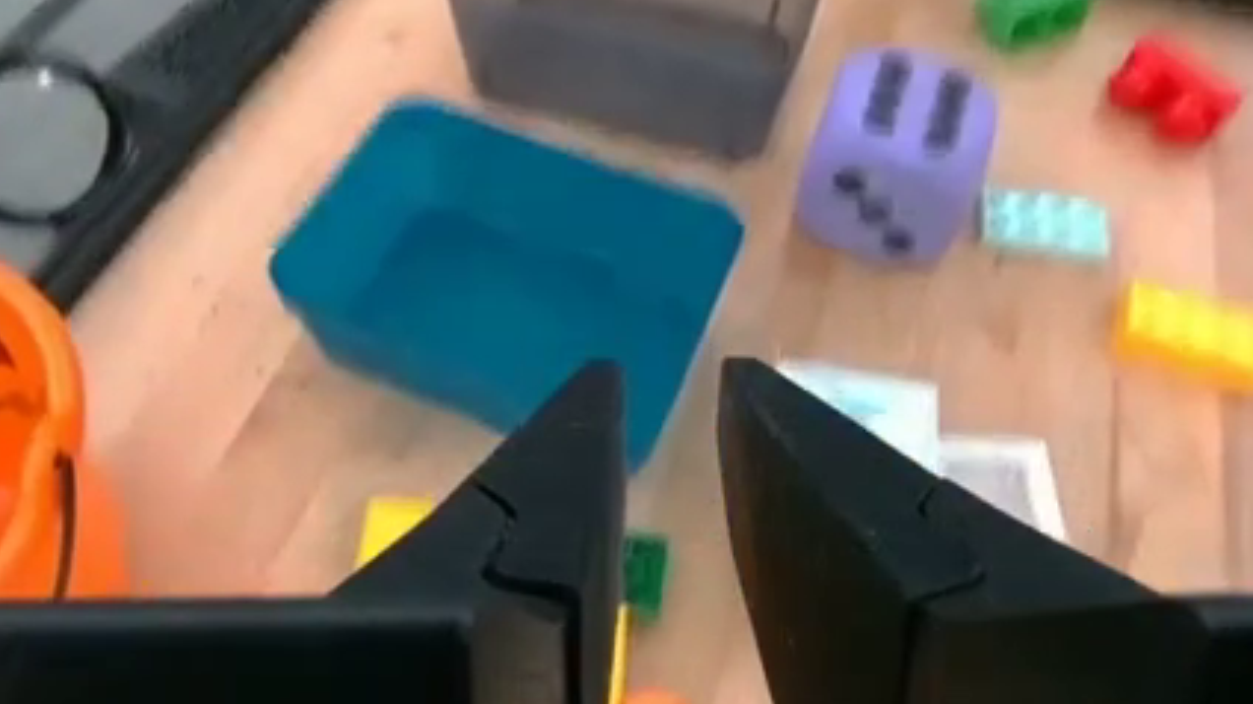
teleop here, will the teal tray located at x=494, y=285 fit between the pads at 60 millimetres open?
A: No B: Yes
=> A
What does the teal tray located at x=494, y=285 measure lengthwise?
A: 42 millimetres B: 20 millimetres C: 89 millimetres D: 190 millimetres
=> D
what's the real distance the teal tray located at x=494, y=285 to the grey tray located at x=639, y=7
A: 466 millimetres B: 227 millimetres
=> B
